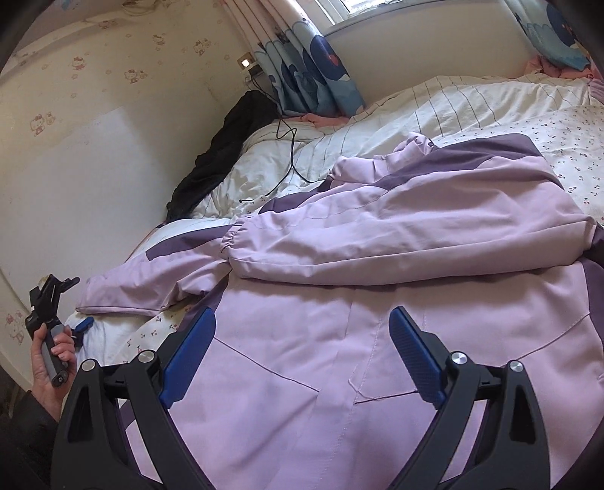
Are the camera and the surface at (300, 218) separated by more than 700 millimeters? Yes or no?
no
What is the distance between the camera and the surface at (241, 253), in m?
0.313 meters or so.
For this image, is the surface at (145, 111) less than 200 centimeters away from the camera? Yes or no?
yes
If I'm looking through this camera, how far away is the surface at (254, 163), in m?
Looks like 0.687 meters.
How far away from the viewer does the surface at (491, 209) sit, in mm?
Maybe 144 millimeters.
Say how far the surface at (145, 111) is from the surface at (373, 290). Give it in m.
Roughly 1.066 meters in a straight line.
